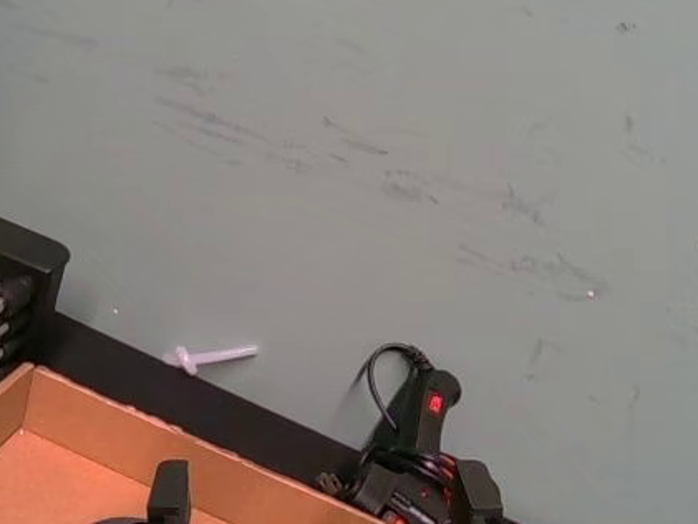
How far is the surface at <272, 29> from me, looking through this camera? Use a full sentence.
Relative to the camera, the surface at <272, 29> sits at a depth of 355 millimeters.
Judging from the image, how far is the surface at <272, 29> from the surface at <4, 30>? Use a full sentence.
Going straight from the surface at <272, 29> to the surface at <4, 30> covers 168 millimeters.
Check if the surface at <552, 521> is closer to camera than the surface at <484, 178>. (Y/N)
N
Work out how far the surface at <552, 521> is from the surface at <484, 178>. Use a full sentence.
The 3D distance between the surface at <552, 521> and the surface at <484, 178> comes to 229 millimeters.
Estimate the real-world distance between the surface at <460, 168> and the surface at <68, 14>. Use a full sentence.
distance from the surface at <460, 168> to the surface at <68, 14> is roughly 241 millimeters
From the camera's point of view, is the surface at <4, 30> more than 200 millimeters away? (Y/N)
Y
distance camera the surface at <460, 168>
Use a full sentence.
Looking through the camera, the surface at <460, 168> is about 363 millimeters away.
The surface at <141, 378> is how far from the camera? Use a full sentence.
The surface at <141, 378> lies at roughly 401 millimeters from the camera.
